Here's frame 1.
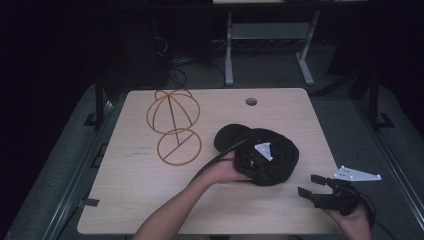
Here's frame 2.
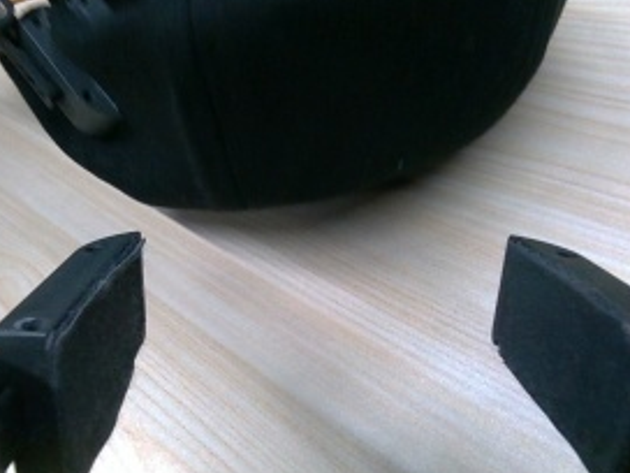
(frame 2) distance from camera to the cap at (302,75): 127 millimetres
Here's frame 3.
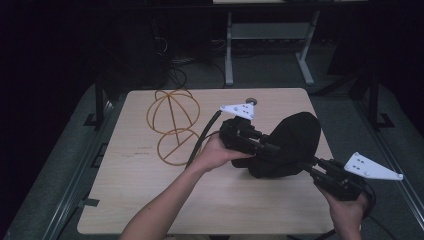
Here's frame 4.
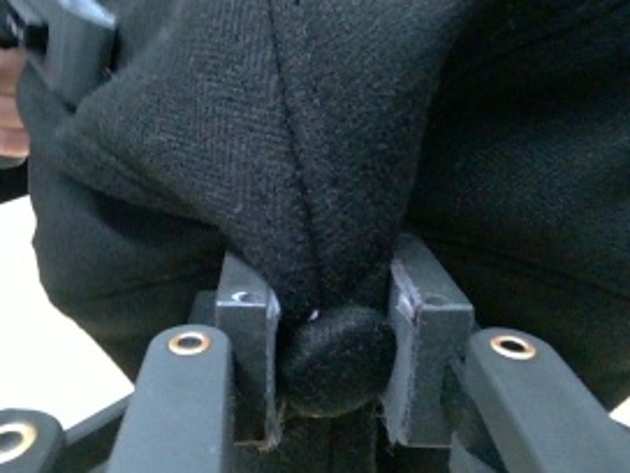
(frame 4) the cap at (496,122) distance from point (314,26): 38 millimetres
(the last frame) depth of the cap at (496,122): 92 millimetres
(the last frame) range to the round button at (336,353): 82 millimetres
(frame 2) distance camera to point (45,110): 167 millimetres
